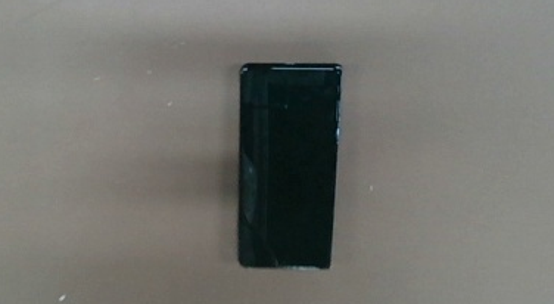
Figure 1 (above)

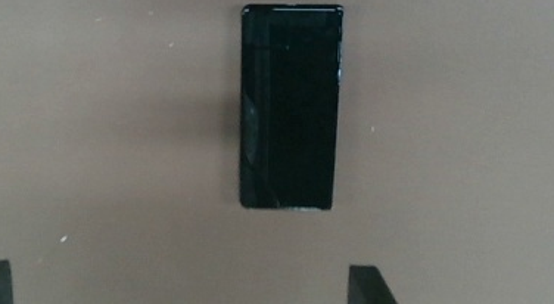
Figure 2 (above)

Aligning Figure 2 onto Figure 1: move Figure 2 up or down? down
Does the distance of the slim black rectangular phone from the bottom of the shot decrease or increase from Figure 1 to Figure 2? increase
